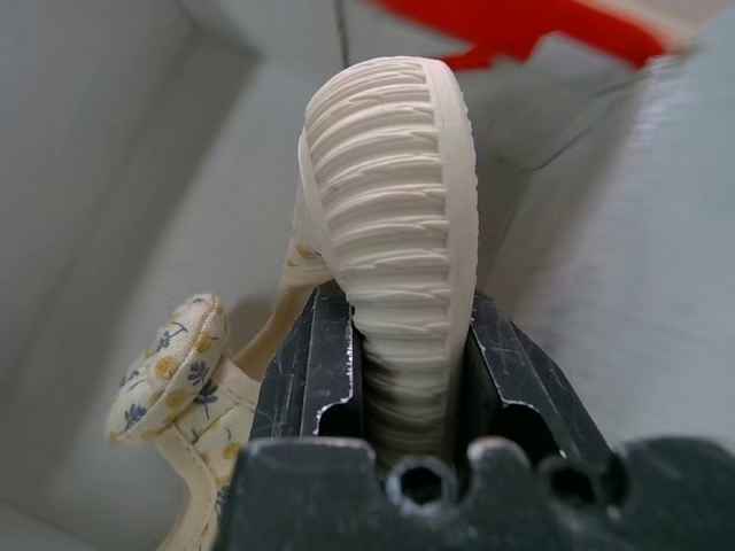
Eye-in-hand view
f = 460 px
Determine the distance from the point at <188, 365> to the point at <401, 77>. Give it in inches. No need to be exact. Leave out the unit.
4
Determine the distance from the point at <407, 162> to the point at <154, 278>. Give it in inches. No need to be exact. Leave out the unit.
6
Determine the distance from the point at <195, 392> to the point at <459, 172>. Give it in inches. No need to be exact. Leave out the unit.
4
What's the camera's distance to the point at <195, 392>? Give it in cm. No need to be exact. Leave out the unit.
13
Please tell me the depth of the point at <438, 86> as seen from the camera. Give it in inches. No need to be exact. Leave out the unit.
3
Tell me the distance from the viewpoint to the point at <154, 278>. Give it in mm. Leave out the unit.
186
